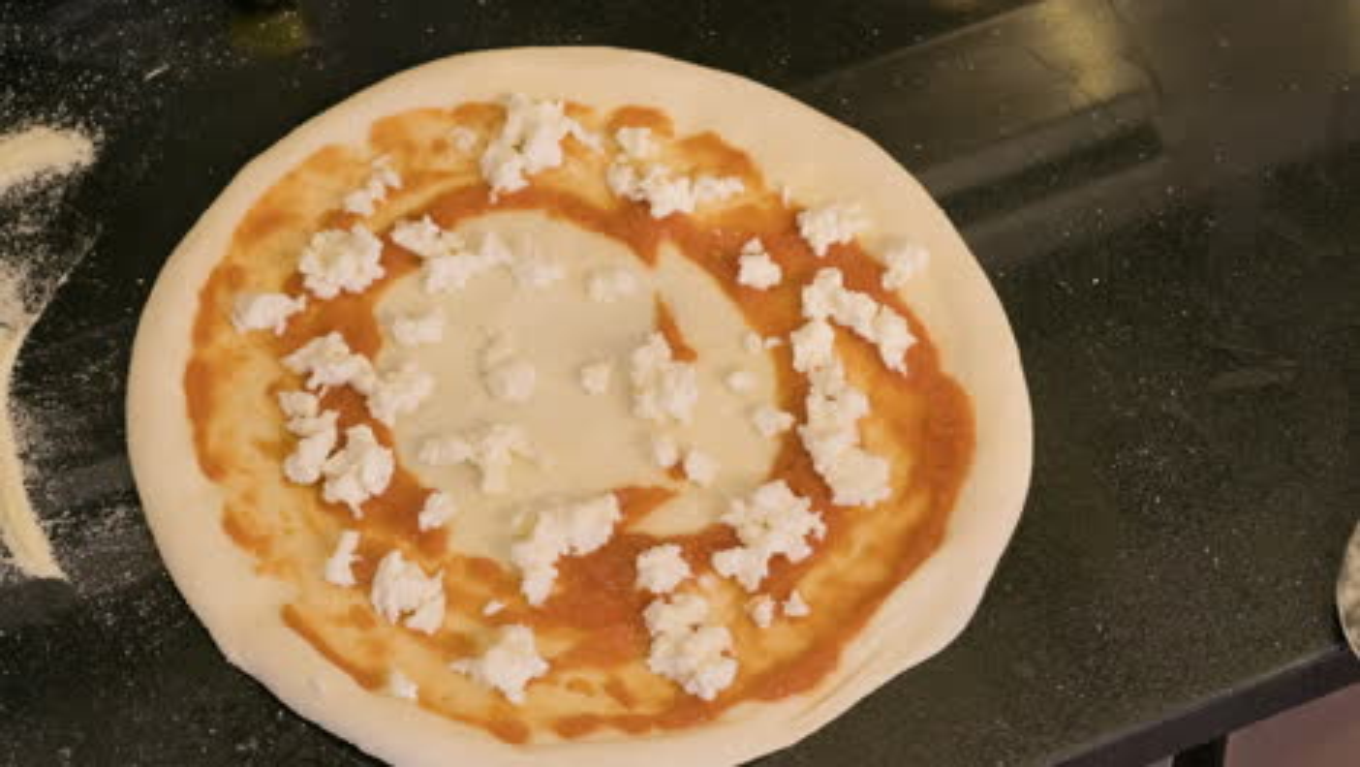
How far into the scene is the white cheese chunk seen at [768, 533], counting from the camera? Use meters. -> Depth: 0.927 meters.
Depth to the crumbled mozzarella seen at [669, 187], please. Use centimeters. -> Estimated at 99.6 centimeters.
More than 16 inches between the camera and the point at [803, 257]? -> yes
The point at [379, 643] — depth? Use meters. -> 0.911 meters, roughly.
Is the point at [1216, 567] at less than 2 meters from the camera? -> yes
